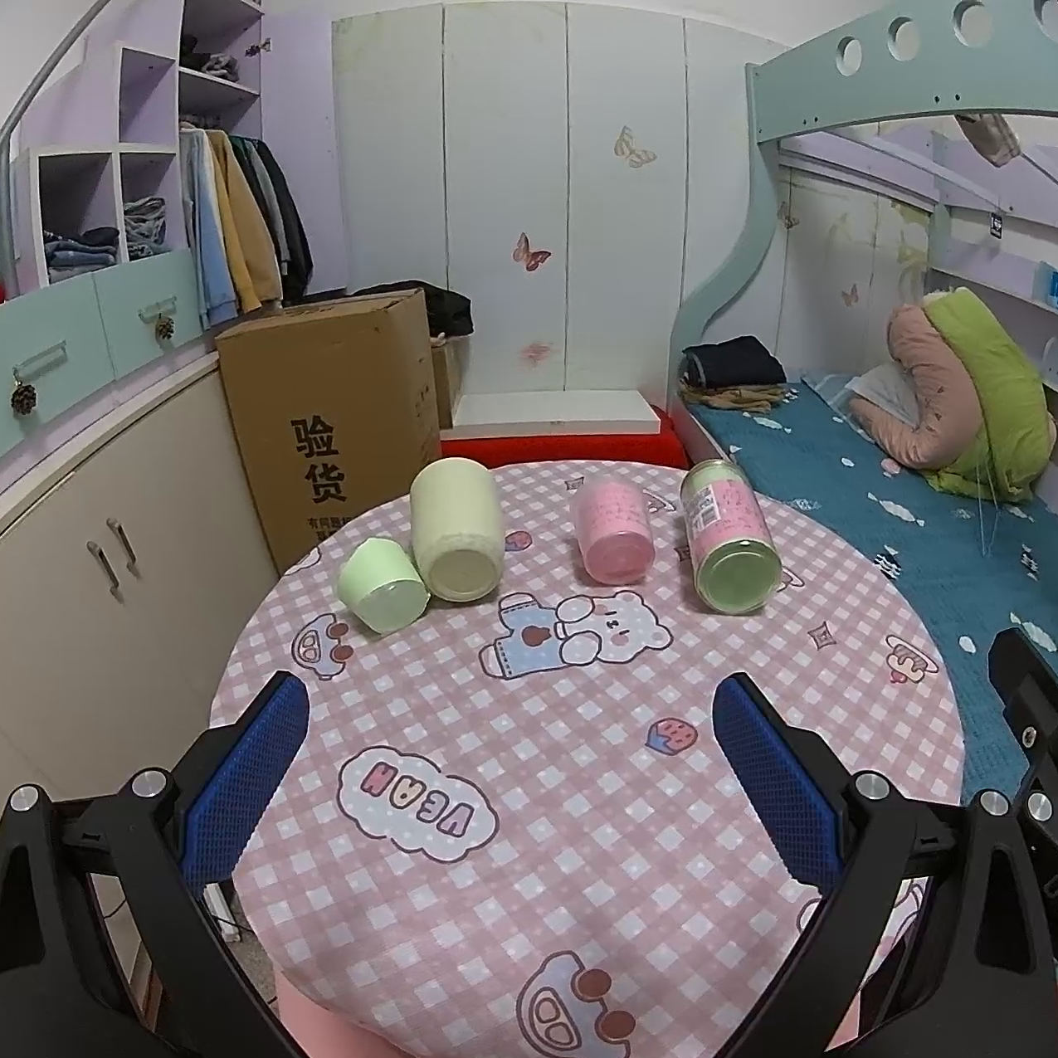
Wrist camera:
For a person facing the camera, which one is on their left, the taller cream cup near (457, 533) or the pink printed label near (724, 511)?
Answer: the pink printed label
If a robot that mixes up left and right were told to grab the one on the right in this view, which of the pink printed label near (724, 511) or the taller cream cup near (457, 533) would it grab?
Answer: the taller cream cup
